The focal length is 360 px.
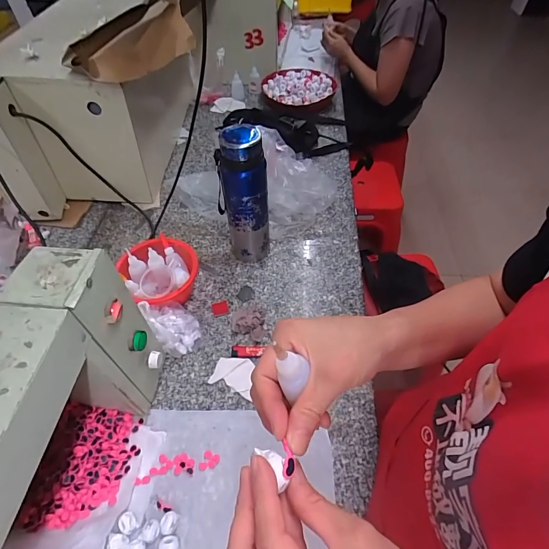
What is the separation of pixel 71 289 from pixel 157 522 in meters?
0.332

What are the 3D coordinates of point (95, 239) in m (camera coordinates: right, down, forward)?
(-0.407, -0.079, 0.812)

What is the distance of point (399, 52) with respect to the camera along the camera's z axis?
111.9 centimetres

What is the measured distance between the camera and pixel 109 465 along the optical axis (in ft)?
1.620

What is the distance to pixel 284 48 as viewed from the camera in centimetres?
137.5

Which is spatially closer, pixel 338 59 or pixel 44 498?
pixel 44 498

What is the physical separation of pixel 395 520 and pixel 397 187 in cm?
144.3

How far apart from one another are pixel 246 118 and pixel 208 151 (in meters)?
0.151

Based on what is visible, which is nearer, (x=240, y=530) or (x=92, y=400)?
(x=240, y=530)

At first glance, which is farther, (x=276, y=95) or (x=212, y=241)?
(x=276, y=95)

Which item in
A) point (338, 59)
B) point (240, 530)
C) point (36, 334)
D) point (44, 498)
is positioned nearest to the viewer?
point (240, 530)

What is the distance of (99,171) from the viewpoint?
826 mm

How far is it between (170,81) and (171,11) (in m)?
0.521

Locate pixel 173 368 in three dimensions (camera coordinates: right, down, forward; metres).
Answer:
(-0.175, 0.163, 0.615)

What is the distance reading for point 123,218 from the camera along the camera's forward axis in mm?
853

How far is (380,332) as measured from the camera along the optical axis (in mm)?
263

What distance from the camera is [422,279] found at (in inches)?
38.65

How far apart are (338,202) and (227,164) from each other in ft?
1.207

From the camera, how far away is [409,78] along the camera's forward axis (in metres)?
1.197

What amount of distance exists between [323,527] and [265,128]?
0.760 m

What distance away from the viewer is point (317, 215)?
83.2 cm

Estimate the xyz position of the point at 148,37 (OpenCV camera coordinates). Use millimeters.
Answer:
(-218, -408, 616)

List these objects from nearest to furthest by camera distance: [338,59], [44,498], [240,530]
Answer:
[240,530] → [44,498] → [338,59]
